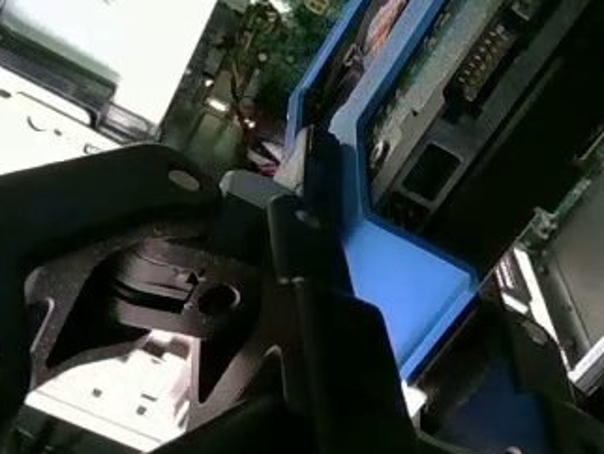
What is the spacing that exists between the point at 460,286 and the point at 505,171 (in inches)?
0.87

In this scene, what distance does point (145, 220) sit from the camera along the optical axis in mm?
99

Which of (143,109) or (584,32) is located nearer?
(584,32)

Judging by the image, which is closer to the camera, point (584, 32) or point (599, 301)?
point (584, 32)

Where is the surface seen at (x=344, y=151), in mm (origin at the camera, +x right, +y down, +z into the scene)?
(9, -16, 158)

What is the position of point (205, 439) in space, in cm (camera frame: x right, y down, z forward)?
(-1.0, 2.2, 7.7)

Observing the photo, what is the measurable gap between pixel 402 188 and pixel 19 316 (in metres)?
0.079

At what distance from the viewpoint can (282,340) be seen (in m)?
0.093

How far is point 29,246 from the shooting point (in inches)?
3.33

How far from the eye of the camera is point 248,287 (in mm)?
112

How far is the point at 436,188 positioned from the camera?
135mm

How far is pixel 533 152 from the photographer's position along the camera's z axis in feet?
0.423

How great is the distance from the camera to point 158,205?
10.1 centimetres

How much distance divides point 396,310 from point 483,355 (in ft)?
0.061

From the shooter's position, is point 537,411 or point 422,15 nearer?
point 537,411

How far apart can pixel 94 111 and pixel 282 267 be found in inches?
9.25

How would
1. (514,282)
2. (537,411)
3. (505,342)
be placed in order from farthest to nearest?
(514,282)
(505,342)
(537,411)

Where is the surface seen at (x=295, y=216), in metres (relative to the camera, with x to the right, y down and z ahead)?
(-0.001, -0.002, 0.117)

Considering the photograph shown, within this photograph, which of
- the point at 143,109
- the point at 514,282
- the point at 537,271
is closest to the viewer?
the point at 143,109

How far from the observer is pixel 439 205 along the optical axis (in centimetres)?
13.6

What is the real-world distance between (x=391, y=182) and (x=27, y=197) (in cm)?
6.7

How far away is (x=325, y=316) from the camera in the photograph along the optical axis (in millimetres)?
93

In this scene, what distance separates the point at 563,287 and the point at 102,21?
306 mm
